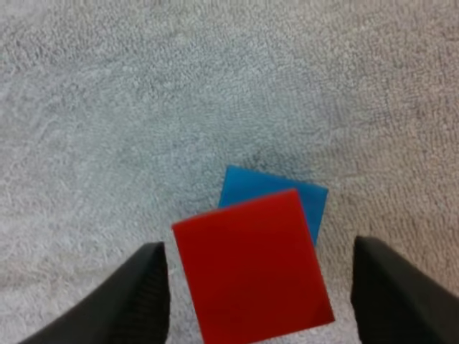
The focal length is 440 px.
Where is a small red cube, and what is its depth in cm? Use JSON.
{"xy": [251, 265], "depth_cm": 12.7}
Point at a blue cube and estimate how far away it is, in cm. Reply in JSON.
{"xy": [244, 184], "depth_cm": 16.5}
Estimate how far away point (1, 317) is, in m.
0.211
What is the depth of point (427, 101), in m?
0.198
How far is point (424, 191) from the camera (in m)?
0.198
